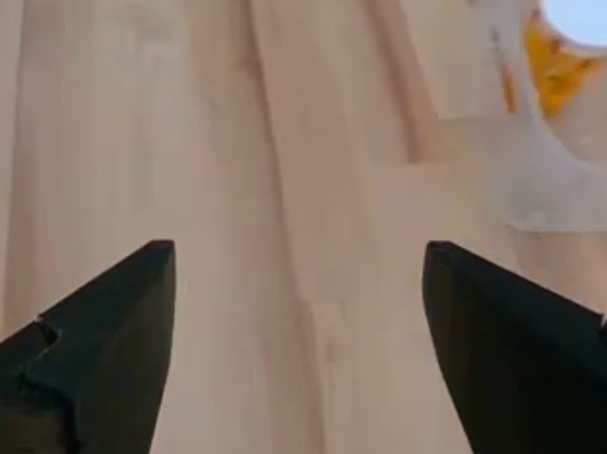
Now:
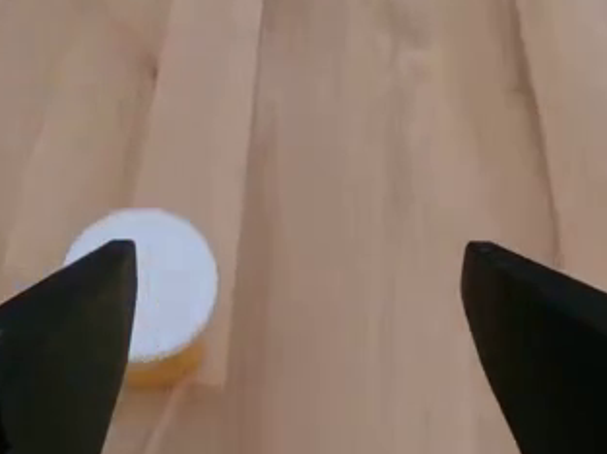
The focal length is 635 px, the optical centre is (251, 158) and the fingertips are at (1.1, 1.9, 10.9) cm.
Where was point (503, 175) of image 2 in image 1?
[232, 138]
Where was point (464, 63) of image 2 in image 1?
[200, 46]
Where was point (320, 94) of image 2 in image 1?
[75, 99]
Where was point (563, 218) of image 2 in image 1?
[282, 161]
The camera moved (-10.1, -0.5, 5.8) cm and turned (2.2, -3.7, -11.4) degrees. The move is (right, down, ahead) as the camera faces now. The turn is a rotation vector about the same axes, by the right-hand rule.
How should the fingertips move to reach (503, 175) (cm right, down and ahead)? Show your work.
Match in image 1: (232, 138)
Lens distortion: small
Without the rotation = (232, 138) rotated by (-2.2, 3.7, 11.4) degrees = (275, 163)
Shift in x = 275 − 503 = -228 px
Pixels from centre = 275 − 251 = 24 px
Depth = (focal length × move right − pixels from centre × move ahead) / shift = (635 × (-10.1) − 24 × 5.8) / (-228) = (-6413.5 − 139.2) / (-228) = -6552.7 / (-228) = 28.7 cm
Right of the camera = (x − centre x) × depth / focal length = (503 − 251) × 28.7 / 635 = 11.4 cm
Down from the camera = (y − centre y) × depth / focal length = (175 − 158) × 28.7 / 635 = 0.8 cm
Offset = (right, down, depth) − fingertips = (11.4, 0.8, 28.7) − (1.1, 1.9, 10.9) = (10.3, -1.1, 17.8) cm
If I closed now, would that point be between the fingertips? no
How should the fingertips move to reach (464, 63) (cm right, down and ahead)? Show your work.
Match in image 1: (200, 46)
Lens distortion: small
Without the rotation = (200, 46) rotated by (-2.2, 3.7, 11.4) degrees = (262, 67)
Shift in x = 262 − 464 = -202 px
Pixels from centre = 262 − 251 = 11 px
Depth = (focal length × move right − pixels from centre × move ahead) / shift = (635 × (-10.1) − 11 × 5.8) / (-202) = (-6413.5 − 63.8) / (-202) = -6477.3 / (-202) = 32.1 cm
Right of the camera = (x − centre x) × depth / focal length = (464 − 251) × 32.1 / 635 = 10.8 cm
Down from the camera = (y − centre y) × depth / focal length = (63 − 158) × 32.1 / 635 = -4.8 cm
Offset = (right, down, depth) − fingertips = (10.8, -4.8, 32.1) − (1.1, 1.9, 10.9) = (9.7, -6.7, 21.2) cm
If I closed now, would that point be between the fingertips? no
